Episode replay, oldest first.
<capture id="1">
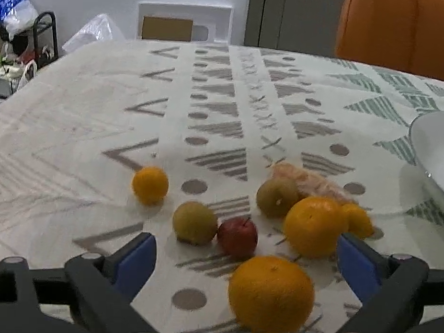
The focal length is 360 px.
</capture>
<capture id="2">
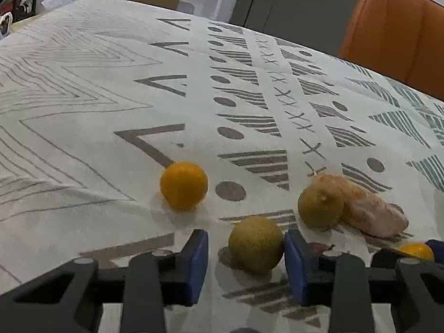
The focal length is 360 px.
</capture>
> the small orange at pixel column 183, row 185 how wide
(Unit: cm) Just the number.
2.6
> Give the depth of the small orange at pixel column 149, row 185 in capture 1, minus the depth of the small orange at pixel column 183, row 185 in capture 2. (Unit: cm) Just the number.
5.1
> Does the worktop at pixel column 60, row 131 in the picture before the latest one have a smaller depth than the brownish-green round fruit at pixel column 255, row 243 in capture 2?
No
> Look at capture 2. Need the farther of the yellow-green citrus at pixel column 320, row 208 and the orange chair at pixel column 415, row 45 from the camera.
orange chair
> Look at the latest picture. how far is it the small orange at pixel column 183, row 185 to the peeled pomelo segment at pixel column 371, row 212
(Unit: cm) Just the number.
11.8
